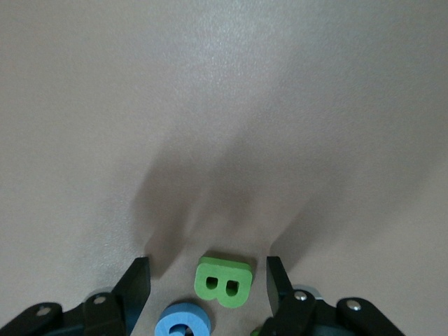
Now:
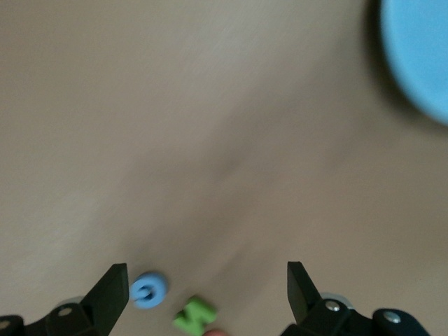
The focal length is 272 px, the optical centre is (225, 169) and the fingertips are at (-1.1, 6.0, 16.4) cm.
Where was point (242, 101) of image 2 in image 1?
out of view
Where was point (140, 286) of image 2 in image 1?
[173, 324]
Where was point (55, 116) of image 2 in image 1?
out of view
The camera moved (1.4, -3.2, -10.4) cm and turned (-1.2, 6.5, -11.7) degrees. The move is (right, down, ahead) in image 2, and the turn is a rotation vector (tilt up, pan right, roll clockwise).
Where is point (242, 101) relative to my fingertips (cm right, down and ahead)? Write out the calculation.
Match in image 1: out of view, so can't triangulate
Depth by eye ≈ 23.6 cm
Right of the camera = (x − centre x) × depth ÷ focal length = (242 − 225) × 23.6 ÷ 272 = 1.5 cm
Down from the camera = (y − centre y) × depth ÷ focal length = (101 − 169) × 23.6 ÷ 272 = -5.9 cm
Offset = (right, down, depth) − fingertips = (1.5, -5.9, 23.6) − (-1.1, 6.0, 16.4) = (2.6, -11.9, 7.2) cm
Between the fingers? no
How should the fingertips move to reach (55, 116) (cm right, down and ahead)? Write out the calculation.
Match in image 1: out of view, so can't triangulate
Depth by eye ≈ 22.9 cm
Right of the camera ≈ -14.5 cm
Down from the camera ≈ -4.5 cm
Offset = (right, down, depth) − fingertips = (-14.5, -4.5, 22.9) − (-1.1, 6.0, 16.4) = (-13.4, -10.5, 6.5) cm
Between the fingers? no
